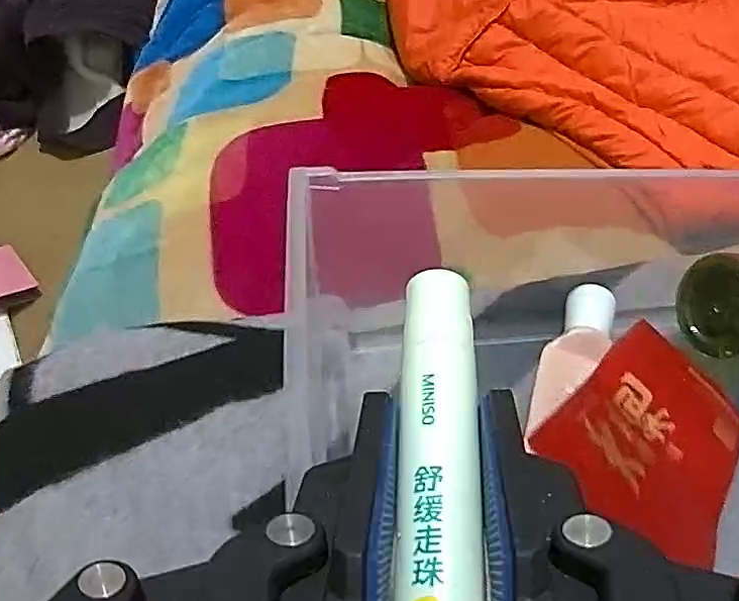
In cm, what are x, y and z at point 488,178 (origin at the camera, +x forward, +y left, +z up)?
(20.7, -4.0, 4.2)

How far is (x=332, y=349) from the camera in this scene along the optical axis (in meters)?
0.229

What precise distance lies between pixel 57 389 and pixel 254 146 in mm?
268

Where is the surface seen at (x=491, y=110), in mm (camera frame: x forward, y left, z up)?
(497, -101, 159)

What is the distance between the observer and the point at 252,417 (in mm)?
223

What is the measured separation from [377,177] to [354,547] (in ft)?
0.476

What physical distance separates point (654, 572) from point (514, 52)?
0.508 m

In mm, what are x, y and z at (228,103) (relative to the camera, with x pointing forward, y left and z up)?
(530, 130, 174)

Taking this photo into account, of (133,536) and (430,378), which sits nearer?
(430,378)

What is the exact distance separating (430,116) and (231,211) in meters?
0.179

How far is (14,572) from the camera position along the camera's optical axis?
181mm

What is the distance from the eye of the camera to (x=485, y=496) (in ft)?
0.324

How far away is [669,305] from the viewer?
25.6 cm

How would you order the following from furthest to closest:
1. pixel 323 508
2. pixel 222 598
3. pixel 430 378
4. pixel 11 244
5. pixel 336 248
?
pixel 11 244
pixel 336 248
pixel 430 378
pixel 323 508
pixel 222 598

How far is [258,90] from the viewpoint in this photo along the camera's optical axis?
0.533m

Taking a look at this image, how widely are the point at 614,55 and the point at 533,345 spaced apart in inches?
13.92

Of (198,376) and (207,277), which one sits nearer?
(198,376)

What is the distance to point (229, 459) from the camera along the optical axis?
0.209m

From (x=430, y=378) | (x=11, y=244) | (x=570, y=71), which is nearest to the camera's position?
(x=430, y=378)

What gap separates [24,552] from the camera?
18.5 centimetres

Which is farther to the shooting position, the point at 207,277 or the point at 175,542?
the point at 207,277

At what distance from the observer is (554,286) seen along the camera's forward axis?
245 mm
